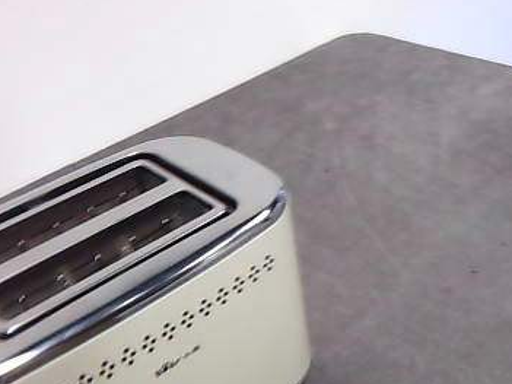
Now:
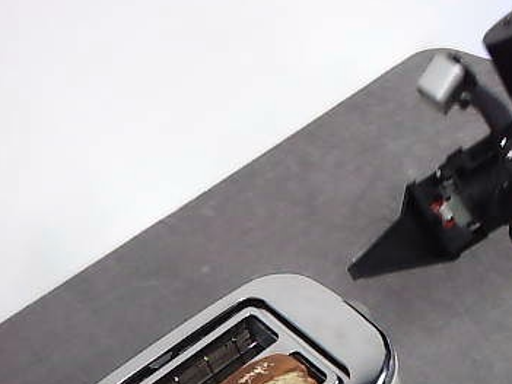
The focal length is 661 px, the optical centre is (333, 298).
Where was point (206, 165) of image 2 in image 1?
[121, 111]
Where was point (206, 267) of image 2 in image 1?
hidden
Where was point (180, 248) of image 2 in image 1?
hidden
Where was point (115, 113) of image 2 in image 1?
[24, 36]
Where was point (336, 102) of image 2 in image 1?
[258, 70]
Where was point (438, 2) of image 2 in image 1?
out of view
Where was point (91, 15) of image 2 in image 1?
out of view
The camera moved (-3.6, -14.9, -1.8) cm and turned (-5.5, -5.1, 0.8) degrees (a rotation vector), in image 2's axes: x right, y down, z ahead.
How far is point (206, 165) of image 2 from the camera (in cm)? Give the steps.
Match in image 1: (121, 111)
Lens distortion: small
Without the rotation = (121, 111) rotated by (5.5, 5.1, -0.8) degrees = (176, 49)
Parallax in y = 49 − 165 = -116 px
Pixels from centre = 49 − 298 = -249 px
Depth = (focal length × move down − pixels from centre × move ahead) / parallax = (661 × (-14.9) − (-249) × (-1.8)) / (-116) = (-9848.9 − 448.2) / (-116) = -10297.1 / (-116) = 88.8 cm
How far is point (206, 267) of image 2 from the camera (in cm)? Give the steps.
Match in image 1: hidden, so can't triangulate
Depth ≈ 80.1 cm
